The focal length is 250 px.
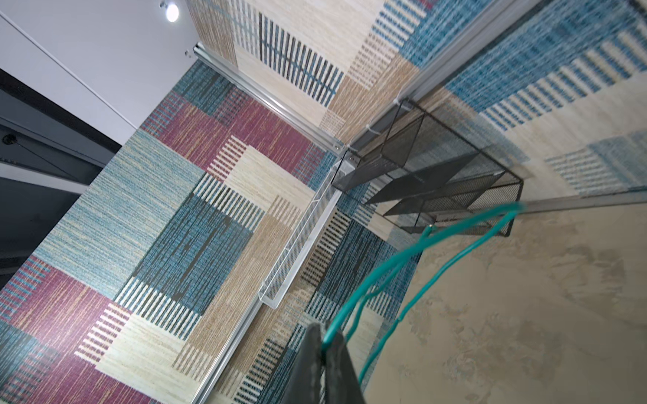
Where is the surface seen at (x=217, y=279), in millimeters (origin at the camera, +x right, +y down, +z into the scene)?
(-308, 210, 734)

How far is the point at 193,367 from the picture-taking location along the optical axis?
2.279 feet

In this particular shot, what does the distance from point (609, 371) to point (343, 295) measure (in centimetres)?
58.4

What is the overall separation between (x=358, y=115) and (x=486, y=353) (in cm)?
56.3

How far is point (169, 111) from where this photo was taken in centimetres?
74.5

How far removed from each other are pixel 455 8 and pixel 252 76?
0.598 metres

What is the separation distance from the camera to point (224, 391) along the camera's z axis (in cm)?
71.0

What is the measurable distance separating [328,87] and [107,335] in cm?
82.2

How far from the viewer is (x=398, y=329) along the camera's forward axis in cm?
73.6

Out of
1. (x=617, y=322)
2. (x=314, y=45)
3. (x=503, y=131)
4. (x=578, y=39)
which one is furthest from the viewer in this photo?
(x=314, y=45)

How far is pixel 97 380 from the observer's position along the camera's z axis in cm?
63.8

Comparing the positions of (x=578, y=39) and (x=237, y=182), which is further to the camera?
(x=237, y=182)

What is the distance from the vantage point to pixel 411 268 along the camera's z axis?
89.0 cm

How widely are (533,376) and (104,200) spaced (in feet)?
3.294

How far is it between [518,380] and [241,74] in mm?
950

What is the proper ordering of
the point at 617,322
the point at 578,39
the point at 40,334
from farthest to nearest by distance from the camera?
the point at 40,334, the point at 617,322, the point at 578,39

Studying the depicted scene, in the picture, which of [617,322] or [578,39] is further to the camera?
[617,322]

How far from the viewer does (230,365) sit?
2.367ft

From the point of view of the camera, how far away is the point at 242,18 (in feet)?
1.842

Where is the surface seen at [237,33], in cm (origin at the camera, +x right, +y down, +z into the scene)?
(-21.8, -39.8, 62.3)

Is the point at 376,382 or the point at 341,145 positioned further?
the point at 341,145

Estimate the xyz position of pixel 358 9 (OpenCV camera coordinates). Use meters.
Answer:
(0.058, -0.301, 0.409)

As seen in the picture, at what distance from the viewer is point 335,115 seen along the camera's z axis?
2.357 feet
